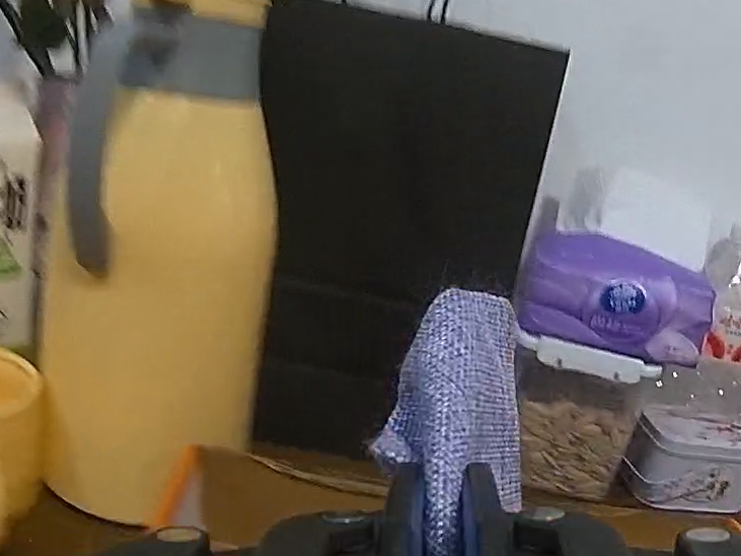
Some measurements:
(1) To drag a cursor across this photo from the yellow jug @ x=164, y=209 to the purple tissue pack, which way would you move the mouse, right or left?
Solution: right
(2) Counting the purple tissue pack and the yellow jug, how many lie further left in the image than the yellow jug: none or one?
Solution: none
